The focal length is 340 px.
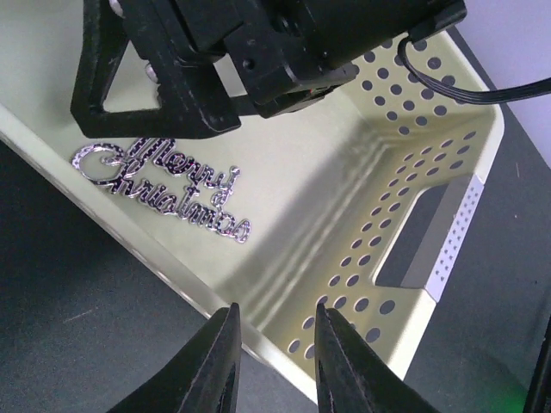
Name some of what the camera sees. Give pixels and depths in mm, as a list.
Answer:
- pale green basket (405,138): 258 mm
- silver script ornament (161,192): 183 mm

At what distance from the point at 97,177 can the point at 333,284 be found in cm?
14.0

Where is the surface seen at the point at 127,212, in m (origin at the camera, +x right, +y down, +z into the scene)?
(-0.077, 0.002, 0.173)

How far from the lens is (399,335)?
0.13 m

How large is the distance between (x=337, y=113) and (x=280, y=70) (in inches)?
7.12

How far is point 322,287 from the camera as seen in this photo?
19.8 centimetres

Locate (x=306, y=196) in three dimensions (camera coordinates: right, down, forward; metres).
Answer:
(0.020, -0.008, 0.226)

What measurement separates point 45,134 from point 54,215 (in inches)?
1.59

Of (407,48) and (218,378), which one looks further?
(407,48)

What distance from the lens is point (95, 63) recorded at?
0.12 meters

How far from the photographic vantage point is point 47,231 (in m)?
0.15

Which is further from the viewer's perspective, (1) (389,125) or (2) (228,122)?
(1) (389,125)

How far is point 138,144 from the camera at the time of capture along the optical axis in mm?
182

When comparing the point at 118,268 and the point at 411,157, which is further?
the point at 411,157

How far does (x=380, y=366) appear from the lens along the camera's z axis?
6.1 centimetres

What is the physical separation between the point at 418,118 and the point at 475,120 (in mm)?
37

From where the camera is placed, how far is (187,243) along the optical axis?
0.603ft

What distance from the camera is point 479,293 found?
0.955ft
